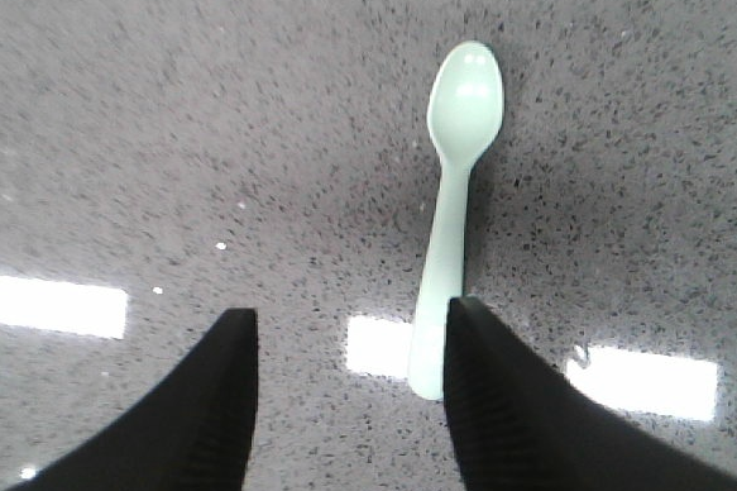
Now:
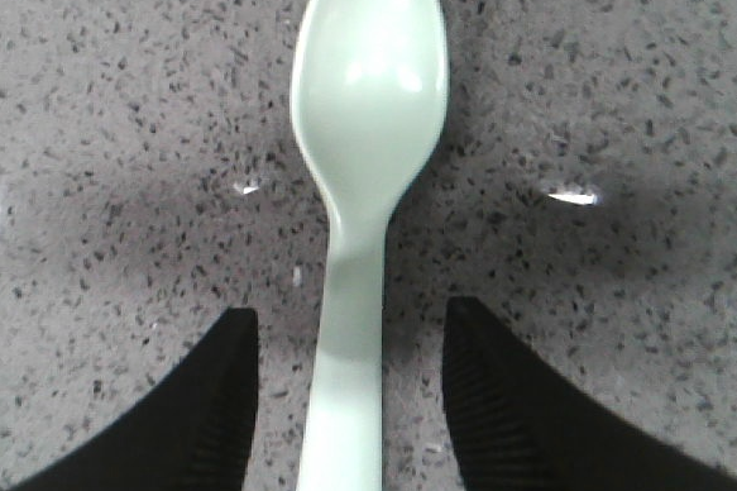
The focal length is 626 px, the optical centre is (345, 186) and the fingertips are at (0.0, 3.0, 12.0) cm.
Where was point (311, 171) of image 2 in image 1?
[435, 147]
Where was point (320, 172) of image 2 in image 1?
[439, 147]
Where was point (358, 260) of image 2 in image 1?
[455, 190]
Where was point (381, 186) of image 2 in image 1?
[468, 152]
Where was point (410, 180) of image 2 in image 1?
[483, 151]
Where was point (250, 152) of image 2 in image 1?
[404, 141]
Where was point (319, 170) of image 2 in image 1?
[438, 146]
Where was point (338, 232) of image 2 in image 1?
[446, 175]
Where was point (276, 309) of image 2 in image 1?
[410, 222]
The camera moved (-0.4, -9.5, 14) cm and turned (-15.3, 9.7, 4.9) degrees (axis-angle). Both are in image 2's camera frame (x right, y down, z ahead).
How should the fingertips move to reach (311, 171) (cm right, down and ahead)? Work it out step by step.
In image 1: (435, 147)
Lens distortion: small
Without the rotation = (435, 147) rotated by (15.3, -9.7, -4.9) degrees = (319, -30)
Shift in y = -30 - 171 = -201 px
Pixels from centre = -30 - 186 = -216 px
Depth = (focal length * move down - pixels from centre * move ahead) / shift = (626 * (-9.5) - (-216) * 14) / (-201) = (-5947 - (-3024)) / (-201) = -2923 / (-201) = 14.5 cm
Right of the camera = (x - centre x) * depth / focal length = (311 - 345) * 14.5 / 626 = -0.8 cm
Down from the camera = (y - centre y) * depth / focal length = (171 - 186) * 14.5 / 626 = -0.3 cm
From the fingertips = (right, down, depth) - fingertips = (-0.8, -0.3, 14.5) - (0.0, 3.0, 12.0) = (-0.8, -3.3, 2.5) cm
If I closed now, would that point be between the fingertips? no
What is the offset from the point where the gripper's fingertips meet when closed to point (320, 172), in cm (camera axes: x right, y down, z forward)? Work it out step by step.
In image 1: (439, 147)
Lens distortion: small
Without the rotation = (439, 147) rotated by (15.3, -9.7, -4.9) degrees = (323, -31)
Shift in y = -31 - 172 = -203 px
Pixels from centre = -31 - 186 = -217 px
Depth = (focal length * move down - pixels from centre * move ahead) / shift = (626 * (-9.5) - (-217) * 14) / (-203) = (-5947 - (-3038)) / (-203) = -2909 / (-203) = 14.3 cm
Right of the camera = (x - centre x) * depth / focal length = (320 - 345) * 14.3 / 626 = -0.6 cm
Down from the camera = (y - centre y) * depth / focal length = (172 - 186) * 14.3 / 626 = -0.3 cm
From the fingertips = (right, down, depth) - fingertips = (-0.6, -0.3, 14.3) - (0.0, 3.0, 12.0) = (-0.6, -3.3, 2.3) cm
If I closed now, would that point be between the fingertips? no
